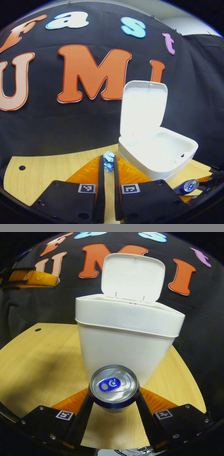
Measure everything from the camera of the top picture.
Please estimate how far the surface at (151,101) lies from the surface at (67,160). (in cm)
Around 56.9 centimeters, point to point.

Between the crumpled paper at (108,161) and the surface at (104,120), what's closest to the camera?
The crumpled paper at (108,161) is the nearer one.

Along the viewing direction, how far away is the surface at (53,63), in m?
0.323 meters from the camera.

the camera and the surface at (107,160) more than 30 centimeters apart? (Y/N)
N

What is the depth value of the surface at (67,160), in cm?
Its depth is about 48.1 centimeters.

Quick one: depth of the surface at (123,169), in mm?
Estimated at 95 millimeters.

